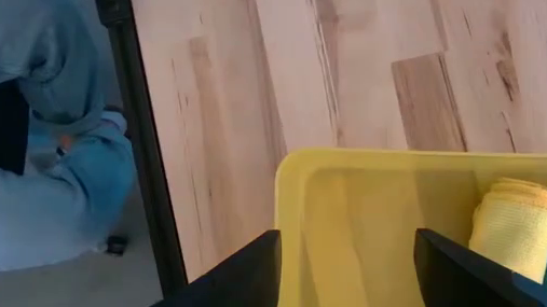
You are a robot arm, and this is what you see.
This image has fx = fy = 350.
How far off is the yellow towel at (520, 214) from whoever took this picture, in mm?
202 millimetres
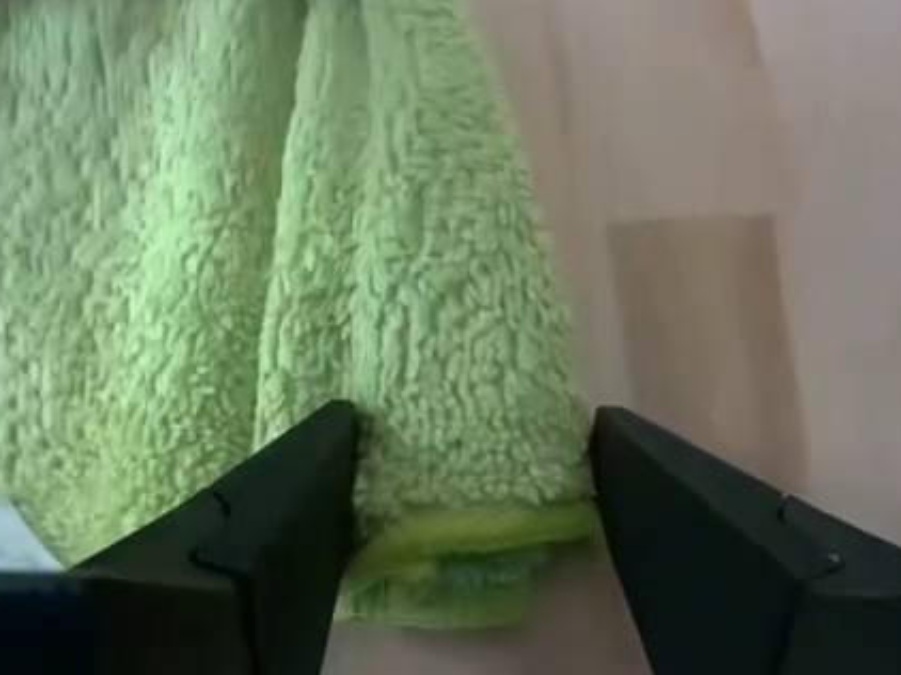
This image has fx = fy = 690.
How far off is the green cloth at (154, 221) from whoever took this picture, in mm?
133 millimetres
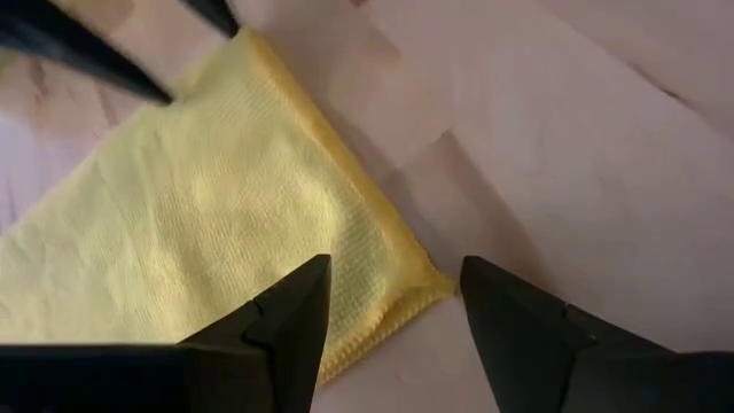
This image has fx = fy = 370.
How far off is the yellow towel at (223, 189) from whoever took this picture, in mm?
147 millimetres
